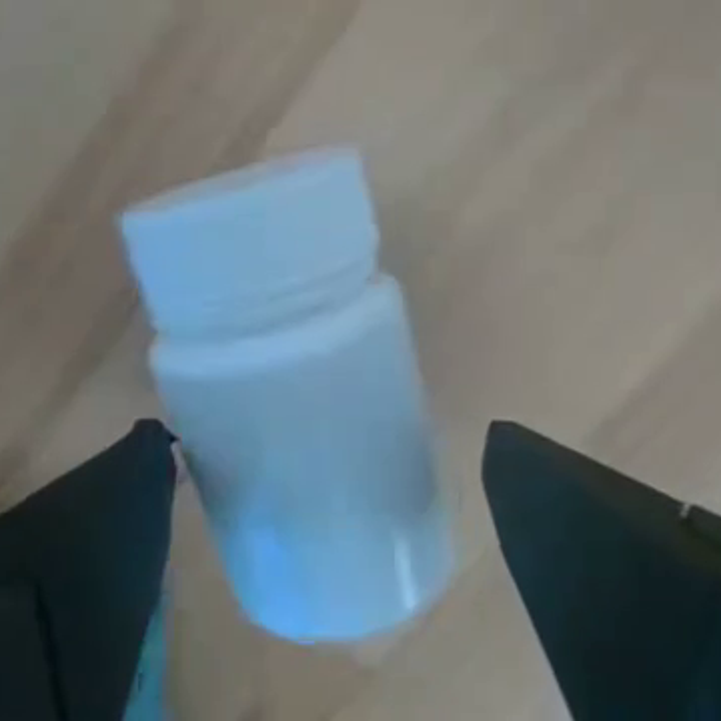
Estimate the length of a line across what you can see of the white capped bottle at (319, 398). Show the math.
Real span ~ 3.6 cm
Edges: (178, 434), (419, 374)
Span in pixels = sqrt((419 - 178)**2 + (434 - 374)**2) = 248 px
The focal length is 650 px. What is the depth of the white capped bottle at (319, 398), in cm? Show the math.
Depth = focal length * real span / span in pixels = 650 * 3.6 / 248 = 9.4 cm
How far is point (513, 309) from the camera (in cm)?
12.6
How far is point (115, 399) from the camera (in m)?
0.120
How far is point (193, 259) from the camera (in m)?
0.081
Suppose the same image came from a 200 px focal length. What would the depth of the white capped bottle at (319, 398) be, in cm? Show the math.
Depth = focal length * real span / span in pixels = 200 * 3.6 / 248 = 2.9 cm
